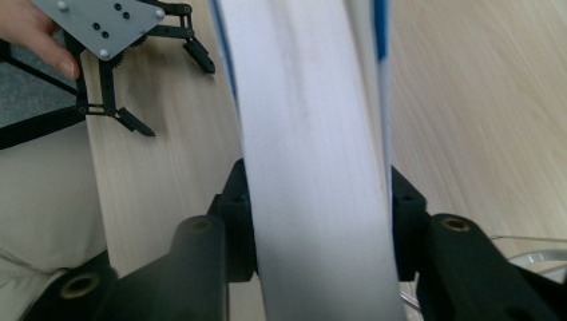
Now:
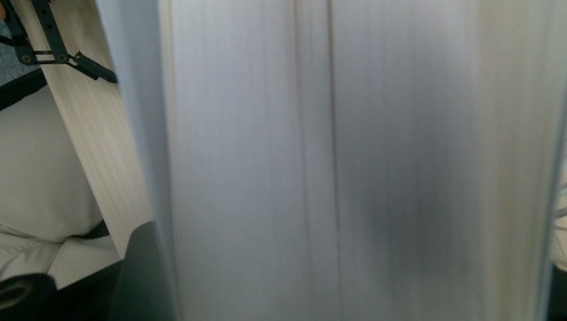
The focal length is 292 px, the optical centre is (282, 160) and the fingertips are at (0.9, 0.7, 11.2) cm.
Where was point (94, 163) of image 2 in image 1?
[111, 203]
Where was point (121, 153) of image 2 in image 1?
[138, 196]
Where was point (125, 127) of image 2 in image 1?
[146, 174]
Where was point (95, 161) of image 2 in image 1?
[113, 200]
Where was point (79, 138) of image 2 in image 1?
[103, 178]
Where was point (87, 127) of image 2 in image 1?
[113, 169]
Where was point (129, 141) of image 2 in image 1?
[148, 186]
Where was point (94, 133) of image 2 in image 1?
[118, 175]
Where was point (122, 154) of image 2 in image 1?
[139, 198]
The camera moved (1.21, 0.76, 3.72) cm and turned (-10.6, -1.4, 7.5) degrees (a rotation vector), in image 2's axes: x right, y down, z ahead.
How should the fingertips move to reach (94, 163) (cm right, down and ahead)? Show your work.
Same point in image 1: (111, 203)
Lens distortion: small
Without the rotation = (111, 203) rotated by (10.6, 1.4, -7.5) degrees = (127, 169)
Parallax in x = 127 − 94 = 33 px
Pixels from centre = 127 − 282 = -155 px
Depth = (focal length × move right − pixels from centre × move ahead) / parallax = (292 × 1.21 − (-155) × 3.72) / 33 = (353.32 − (-576.6)) / 33 = 929.92 / 33 = 28.2 cm
Right of the camera ≈ -18.4 cm
Down from the camera ≈ 0.4 cm
Offset = (right, down, depth) − fingertips = (-18.4, 0.4, 28.2) − (0.9, 0.7, 11.2) = (-19.3, -0.3, 17.0) cm
Between the fingers? no
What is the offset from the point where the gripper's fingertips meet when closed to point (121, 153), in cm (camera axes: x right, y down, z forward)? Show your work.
Same point in image 1: (138, 196)
Lens distortion: small
Without the rotation = (138, 196) rotated by (10.6, 1.4, -7.5) degrees = (151, 159)
Parallax in x = 151 − 121 = 30 px
Pixels from centre = 151 − 282 = -131 px
Depth = (focal length × move right − pixels from centre × move ahead) / parallax = (292 × 1.21 − (-131) × 3.72) / 30 = (353.32 − (-487.32)) / 30 = 840.64 / 30 = 28.0 cm
Right of the camera ≈ -15.7 cm
Down from the camera ≈ -0.7 cm
Offset = (right, down, depth) − fingertips = (-15.7, -0.7, 28.0) − (0.9, 0.7, 11.2) = (-16.6, -1.4, 16.8) cm
Between the fingers? no
